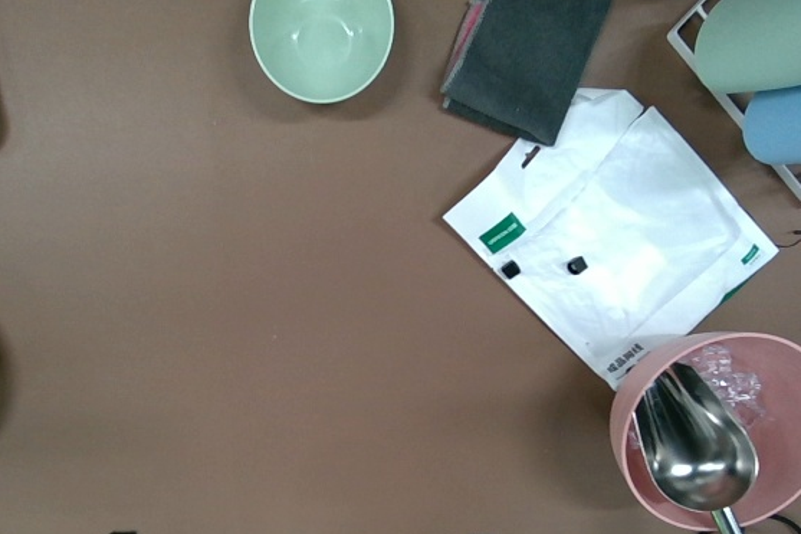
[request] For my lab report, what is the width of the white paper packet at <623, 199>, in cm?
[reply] 20.9cm.
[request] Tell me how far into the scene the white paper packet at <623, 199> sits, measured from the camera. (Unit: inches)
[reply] 21.2in.
